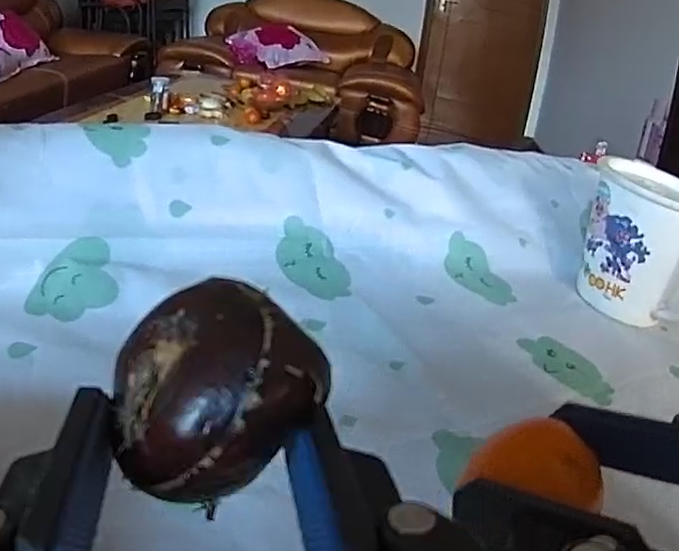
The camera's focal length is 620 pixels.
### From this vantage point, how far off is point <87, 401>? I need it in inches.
approximately 4.0 in

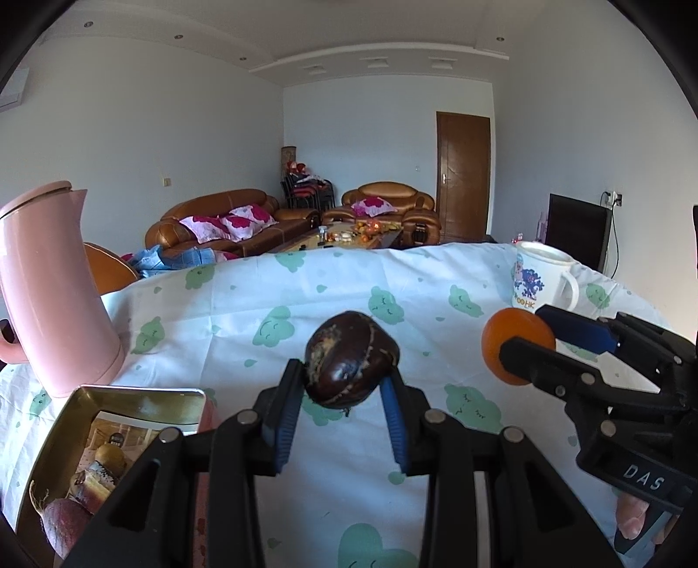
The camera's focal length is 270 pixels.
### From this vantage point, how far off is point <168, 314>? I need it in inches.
approximately 11.9 in

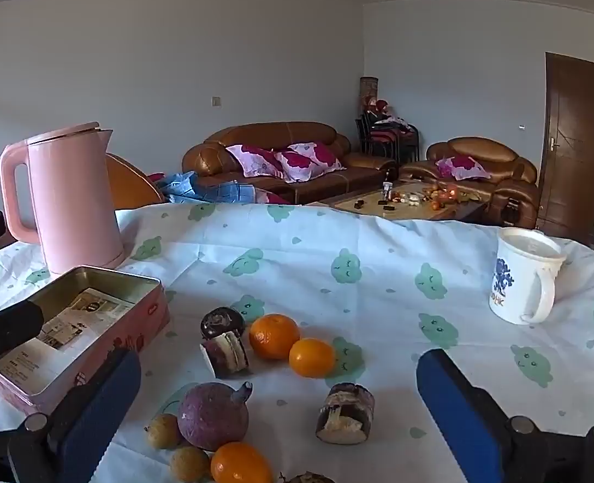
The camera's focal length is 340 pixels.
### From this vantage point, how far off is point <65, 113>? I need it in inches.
approximately 74.9 in

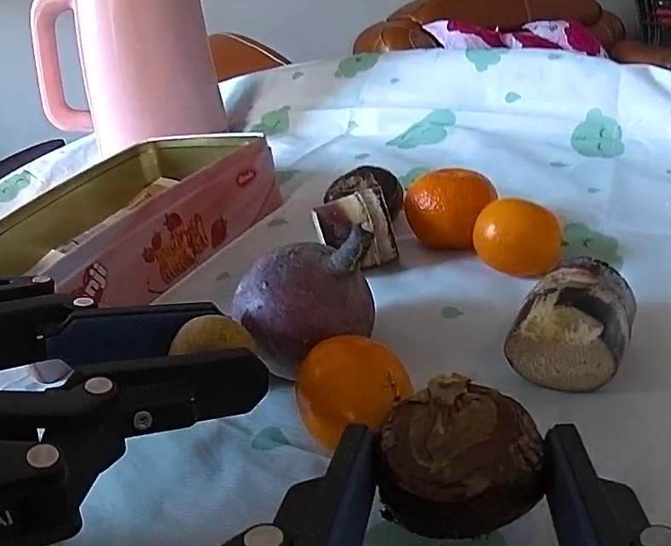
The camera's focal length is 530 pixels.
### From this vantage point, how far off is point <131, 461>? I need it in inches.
approximately 6.7 in

